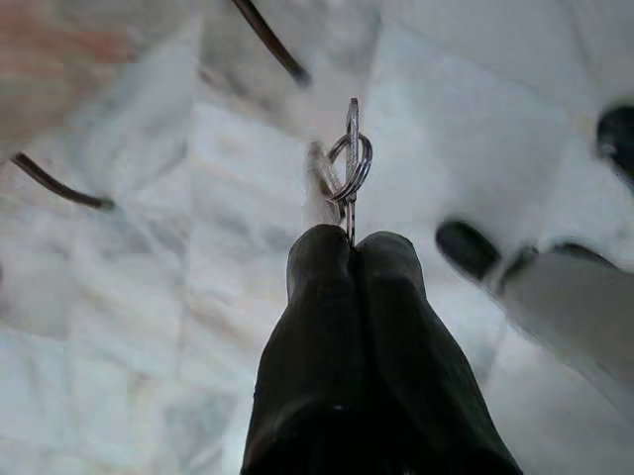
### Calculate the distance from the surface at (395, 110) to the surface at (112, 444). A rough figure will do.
Roughly 99 centimetres.

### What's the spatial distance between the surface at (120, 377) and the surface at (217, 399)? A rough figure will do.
They're about 25 centimetres apart.

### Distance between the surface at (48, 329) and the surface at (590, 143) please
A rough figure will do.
Straight line: 118 centimetres.

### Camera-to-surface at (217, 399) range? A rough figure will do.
I'd estimate 87 centimetres.

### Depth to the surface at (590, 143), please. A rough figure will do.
It's about 62 centimetres away.

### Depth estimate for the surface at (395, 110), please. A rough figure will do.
That's 68 centimetres.

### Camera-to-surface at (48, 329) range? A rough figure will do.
Roughly 94 centimetres from the viewpoint.

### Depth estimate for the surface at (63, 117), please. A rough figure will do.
Roughly 90 centimetres from the viewpoint.

